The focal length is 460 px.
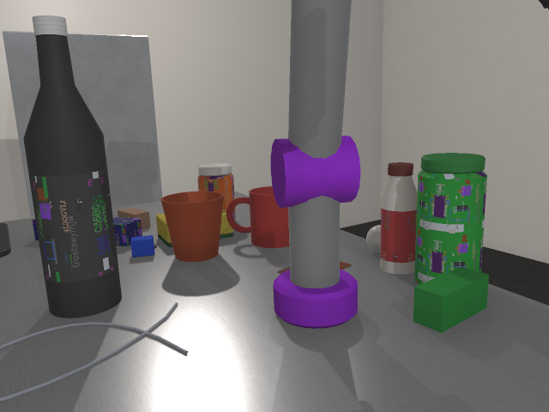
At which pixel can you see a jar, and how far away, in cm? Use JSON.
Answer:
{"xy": [449, 214], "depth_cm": 48.2}

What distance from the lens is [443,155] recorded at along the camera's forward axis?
19.94 inches

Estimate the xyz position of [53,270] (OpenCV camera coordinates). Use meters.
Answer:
(-0.227, 0.066, 0.475)

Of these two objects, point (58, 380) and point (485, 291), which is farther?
point (485, 291)

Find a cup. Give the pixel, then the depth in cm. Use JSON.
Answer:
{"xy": [194, 224], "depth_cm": 62.6}

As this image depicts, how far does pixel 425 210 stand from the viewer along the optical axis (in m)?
0.500

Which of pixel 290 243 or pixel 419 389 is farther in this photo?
pixel 290 243

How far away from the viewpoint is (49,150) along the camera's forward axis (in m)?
0.446

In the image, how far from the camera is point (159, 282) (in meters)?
0.573

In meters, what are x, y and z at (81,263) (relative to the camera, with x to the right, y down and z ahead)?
(-0.197, 0.059, 0.475)

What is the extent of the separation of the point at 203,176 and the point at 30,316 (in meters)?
0.395

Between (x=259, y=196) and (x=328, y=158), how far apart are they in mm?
275

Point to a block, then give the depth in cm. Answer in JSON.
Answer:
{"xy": [450, 299], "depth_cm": 42.8}

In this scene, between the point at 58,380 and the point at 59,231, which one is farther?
the point at 59,231

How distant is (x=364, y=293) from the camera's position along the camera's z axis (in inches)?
20.43

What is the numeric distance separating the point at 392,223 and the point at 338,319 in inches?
6.71

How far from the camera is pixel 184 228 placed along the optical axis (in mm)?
628

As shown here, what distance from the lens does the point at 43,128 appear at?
17.57 inches

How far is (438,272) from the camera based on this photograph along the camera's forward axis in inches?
19.68

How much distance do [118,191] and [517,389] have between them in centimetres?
143.9

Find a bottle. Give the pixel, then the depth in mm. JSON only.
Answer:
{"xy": [69, 185], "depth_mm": 457}
